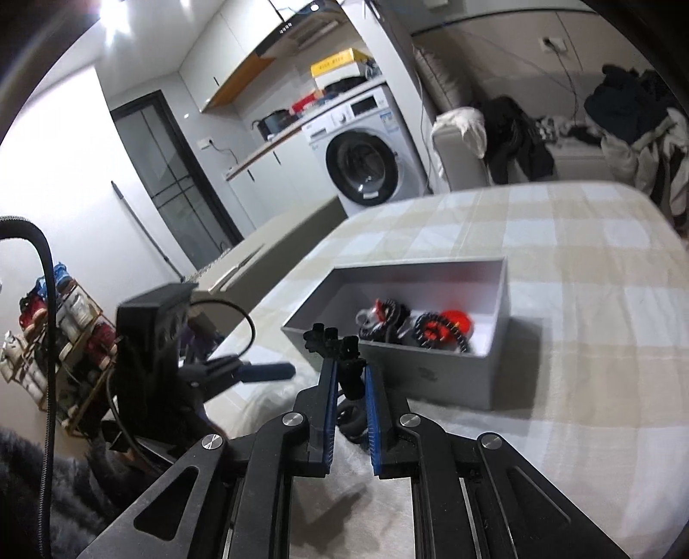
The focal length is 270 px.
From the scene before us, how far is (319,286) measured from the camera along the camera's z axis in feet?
0.922

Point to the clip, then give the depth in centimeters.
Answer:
(332, 340), 14.6 centimeters

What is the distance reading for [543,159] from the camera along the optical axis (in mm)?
724

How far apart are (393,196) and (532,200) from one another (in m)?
1.117

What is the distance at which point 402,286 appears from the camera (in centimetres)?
26.4

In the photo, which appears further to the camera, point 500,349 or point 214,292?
point 214,292

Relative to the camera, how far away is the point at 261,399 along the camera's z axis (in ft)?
0.890

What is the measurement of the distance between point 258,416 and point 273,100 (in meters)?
2.588

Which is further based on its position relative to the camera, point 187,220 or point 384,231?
point 187,220

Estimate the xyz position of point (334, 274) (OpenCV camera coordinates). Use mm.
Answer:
(-20, -27, 296)

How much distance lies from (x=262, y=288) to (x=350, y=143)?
113.9 cm

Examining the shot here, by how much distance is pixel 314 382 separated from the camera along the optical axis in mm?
262

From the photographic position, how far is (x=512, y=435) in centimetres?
13.7

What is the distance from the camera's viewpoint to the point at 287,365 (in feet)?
0.812

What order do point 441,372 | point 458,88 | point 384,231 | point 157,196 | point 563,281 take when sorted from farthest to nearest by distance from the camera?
point 157,196 → point 458,88 → point 384,231 → point 563,281 → point 441,372

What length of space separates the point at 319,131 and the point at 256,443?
1.643 metres

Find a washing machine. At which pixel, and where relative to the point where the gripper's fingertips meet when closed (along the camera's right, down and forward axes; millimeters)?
(366, 168), offset (84, -813, 1317)

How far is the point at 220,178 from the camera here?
2108mm

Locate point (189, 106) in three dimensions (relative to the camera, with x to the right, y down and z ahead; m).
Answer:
(-1.579, -1.863, 1.697)

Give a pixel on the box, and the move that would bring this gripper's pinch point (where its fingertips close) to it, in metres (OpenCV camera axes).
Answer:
(431,370), offset (0.049, 0.010, 0.031)
